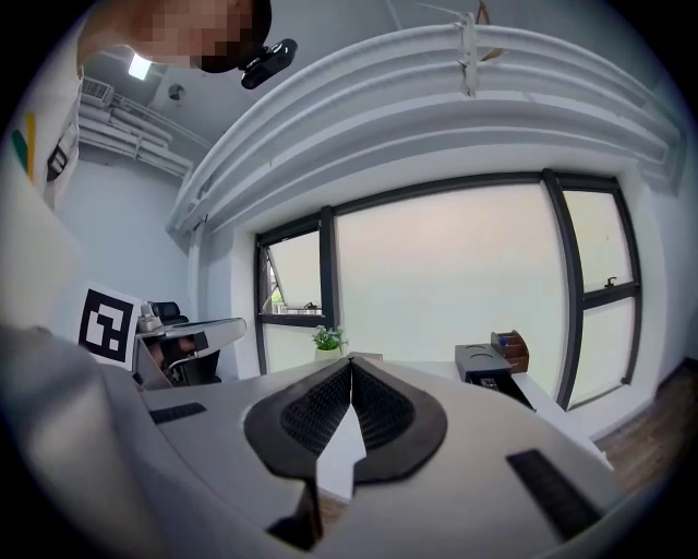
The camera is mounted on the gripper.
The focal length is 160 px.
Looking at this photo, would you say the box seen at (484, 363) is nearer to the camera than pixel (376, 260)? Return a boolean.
True

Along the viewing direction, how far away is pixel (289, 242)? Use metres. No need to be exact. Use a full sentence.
Seen from the camera, pixel (289, 242) lies at a depth of 1.54 m.

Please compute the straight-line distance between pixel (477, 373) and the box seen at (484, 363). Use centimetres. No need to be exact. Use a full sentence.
The 3D distance between pixel (477, 373) and the box seen at (484, 363) comes to 6 cm.

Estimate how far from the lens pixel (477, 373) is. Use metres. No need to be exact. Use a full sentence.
Pixel (477, 373) has a depth from the camera of 0.38 m.

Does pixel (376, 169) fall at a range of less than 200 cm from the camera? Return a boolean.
True

